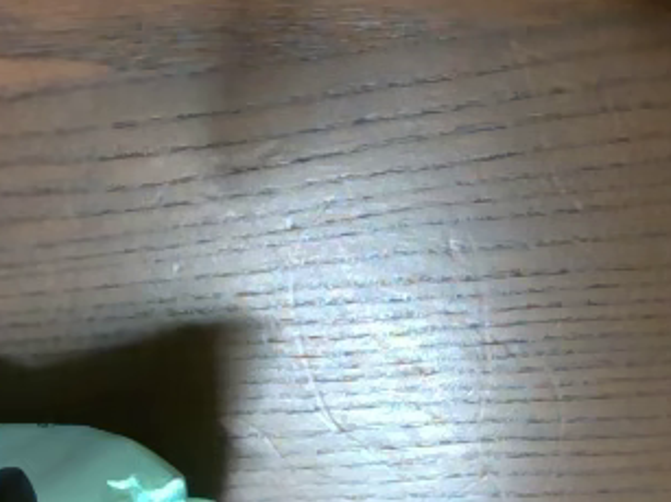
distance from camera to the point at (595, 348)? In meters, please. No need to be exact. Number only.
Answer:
0.14
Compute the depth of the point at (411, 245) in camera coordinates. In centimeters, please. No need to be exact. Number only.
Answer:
13
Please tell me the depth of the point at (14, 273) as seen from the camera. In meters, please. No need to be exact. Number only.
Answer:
0.15
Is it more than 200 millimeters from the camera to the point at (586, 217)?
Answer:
nope
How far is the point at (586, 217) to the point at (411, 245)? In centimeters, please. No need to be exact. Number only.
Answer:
3
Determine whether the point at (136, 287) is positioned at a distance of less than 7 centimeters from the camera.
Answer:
nope
